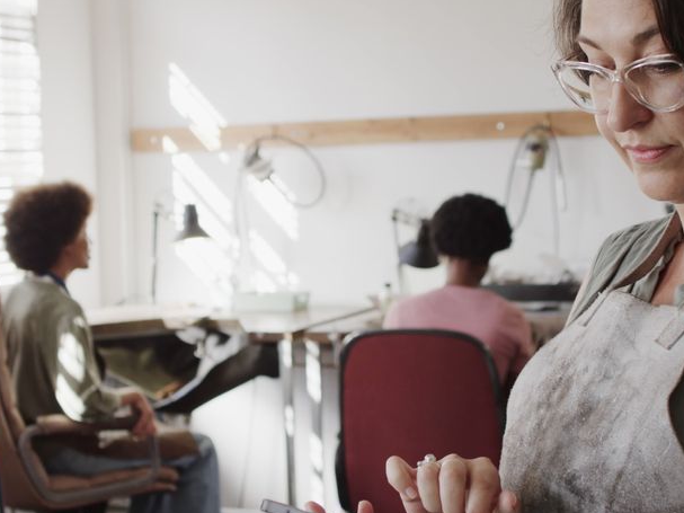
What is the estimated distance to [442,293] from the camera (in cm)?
334

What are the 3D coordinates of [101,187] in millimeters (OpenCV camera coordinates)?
(-1042, -298, 5182)

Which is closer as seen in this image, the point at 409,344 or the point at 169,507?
the point at 409,344

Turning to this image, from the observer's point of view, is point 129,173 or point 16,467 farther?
point 129,173

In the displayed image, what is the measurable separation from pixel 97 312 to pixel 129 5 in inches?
55.7

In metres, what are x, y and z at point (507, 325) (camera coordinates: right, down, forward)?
(0.46, 0.19, 3.27)

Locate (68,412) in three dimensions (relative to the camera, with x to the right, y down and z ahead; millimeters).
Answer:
(-827, 470, 3591)

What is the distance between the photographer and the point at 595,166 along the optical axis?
4.48 meters

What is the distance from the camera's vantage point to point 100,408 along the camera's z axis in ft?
11.9

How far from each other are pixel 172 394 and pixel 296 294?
60 cm

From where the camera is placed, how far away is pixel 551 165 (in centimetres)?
453

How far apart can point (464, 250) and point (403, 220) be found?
1329mm

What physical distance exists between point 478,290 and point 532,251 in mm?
1280

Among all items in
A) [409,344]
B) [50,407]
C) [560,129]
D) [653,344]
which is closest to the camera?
[653,344]

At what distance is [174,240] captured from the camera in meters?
4.75

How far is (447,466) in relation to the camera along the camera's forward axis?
1046 millimetres

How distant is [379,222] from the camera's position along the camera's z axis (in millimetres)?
4776

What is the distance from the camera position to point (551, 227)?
14.9 feet

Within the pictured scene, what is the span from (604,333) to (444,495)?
8.5 inches

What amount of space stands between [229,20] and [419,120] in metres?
0.95

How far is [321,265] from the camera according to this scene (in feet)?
16.0

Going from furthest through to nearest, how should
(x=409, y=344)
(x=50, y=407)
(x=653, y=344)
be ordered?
(x=50, y=407) > (x=409, y=344) > (x=653, y=344)

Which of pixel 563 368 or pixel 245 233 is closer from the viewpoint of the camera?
pixel 563 368
